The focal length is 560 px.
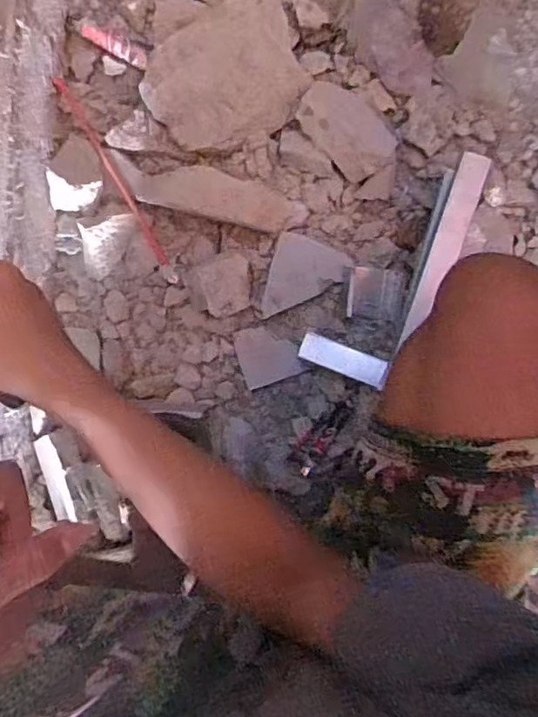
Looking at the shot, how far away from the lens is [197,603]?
0.48 metres

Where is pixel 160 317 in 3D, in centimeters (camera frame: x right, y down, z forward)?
(-14.3, -5.5, 73.7)

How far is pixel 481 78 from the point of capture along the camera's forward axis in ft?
2.32

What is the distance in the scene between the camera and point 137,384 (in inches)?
29.19

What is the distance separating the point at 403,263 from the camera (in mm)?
718

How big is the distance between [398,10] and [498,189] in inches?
9.83

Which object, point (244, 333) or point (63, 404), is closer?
point (63, 404)

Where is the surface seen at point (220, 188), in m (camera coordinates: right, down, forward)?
(-0.058, -0.205, 0.672)

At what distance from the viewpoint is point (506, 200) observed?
2.312 feet

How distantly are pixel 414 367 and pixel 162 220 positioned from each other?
0.42 meters

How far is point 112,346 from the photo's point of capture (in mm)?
738

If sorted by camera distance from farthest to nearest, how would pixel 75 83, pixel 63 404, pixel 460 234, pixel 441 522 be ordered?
1. pixel 75 83
2. pixel 460 234
3. pixel 441 522
4. pixel 63 404

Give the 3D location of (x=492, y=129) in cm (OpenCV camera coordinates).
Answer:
(27.9, -28.6, 69.6)

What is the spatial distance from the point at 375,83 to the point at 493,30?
0.18 metres

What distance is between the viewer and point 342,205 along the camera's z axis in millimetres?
726

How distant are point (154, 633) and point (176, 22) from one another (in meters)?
0.67

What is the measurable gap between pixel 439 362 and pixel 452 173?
0.34 metres

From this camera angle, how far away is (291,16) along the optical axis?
2.267 ft

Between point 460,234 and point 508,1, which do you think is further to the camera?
point 508,1

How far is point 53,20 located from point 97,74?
75 mm

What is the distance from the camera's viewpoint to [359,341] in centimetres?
73.5

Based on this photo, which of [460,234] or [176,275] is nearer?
[460,234]

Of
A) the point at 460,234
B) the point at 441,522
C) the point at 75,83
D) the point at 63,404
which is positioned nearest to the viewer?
the point at 63,404
